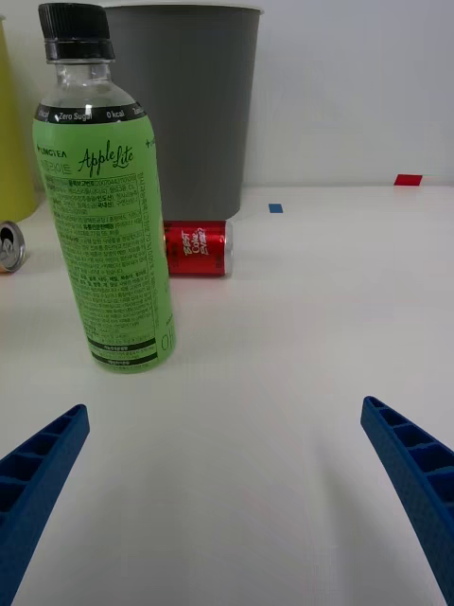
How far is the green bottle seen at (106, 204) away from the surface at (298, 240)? Roughly 12 in.
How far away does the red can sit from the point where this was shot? Close to 14 in.
